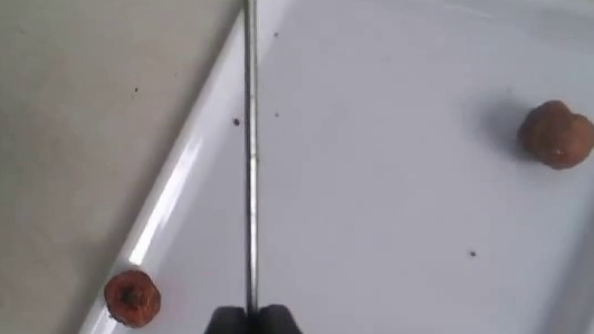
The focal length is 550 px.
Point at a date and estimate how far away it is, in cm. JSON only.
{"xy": [134, 299], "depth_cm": 25.1}
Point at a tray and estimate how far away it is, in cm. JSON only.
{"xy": [393, 282], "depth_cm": 22.8}
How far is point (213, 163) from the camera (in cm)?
27.1
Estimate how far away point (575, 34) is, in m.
0.225
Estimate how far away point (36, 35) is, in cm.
33.7
